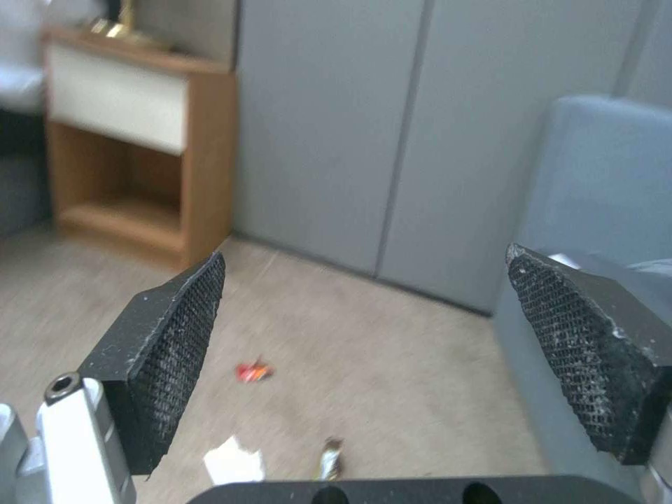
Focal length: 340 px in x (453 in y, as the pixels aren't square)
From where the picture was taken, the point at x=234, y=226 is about 41 in away.
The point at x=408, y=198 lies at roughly 38 in from the camera.
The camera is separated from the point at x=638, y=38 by 31 in.
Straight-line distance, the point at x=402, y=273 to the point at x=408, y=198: 7 in.
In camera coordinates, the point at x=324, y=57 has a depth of 35 in.
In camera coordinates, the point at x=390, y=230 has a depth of 39 in.
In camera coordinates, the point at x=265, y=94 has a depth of 37 in.
